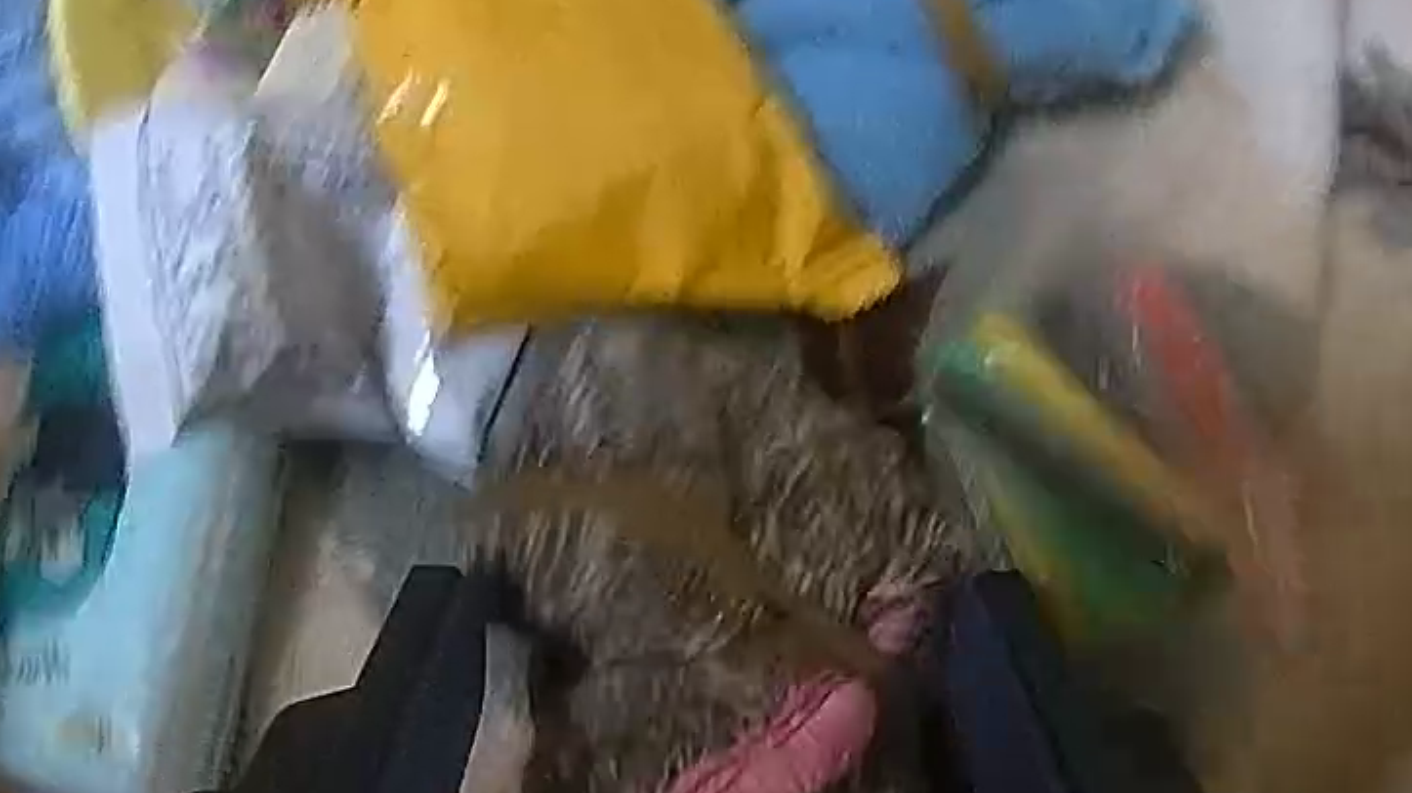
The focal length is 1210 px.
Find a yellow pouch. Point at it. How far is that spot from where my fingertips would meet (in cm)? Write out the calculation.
Where the fingertips would meet: pixel (718, 611), depth ≈ 12.9 cm
Yellow pouch: pixel (569, 104), depth ≈ 15.9 cm
Ahead = object depth - fingertip depth = 15.9 - 12.9 = 3.0 cm
Right of the fingertips ≈ -2.0 cm
Down from the fingertips ≈ -6.0 cm
Straight-line distance = √(ahead² + right² + down²) = √(3.0² + (-2.0)² + (-6.0)²) = 7.0 cm
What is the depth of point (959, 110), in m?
0.178
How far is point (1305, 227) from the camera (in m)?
0.152
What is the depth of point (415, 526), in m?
0.166
